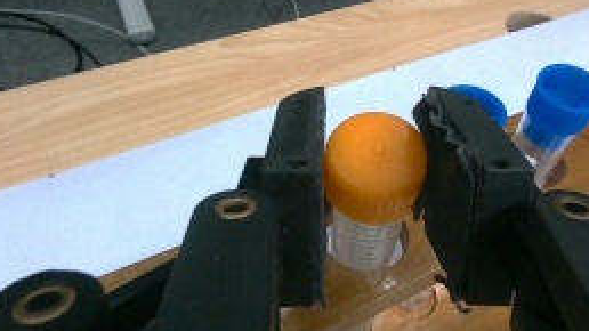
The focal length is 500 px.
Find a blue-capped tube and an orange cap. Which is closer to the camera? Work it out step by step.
Blue-capped tube: at (565, 101), depth ≈ 12.1 cm
Orange cap: at (373, 149), depth ≈ 8.8 cm
Depths: 8.8 < 12.1
Closer: orange cap
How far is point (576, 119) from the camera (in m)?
0.121
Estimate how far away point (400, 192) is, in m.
0.085
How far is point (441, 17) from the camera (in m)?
0.395
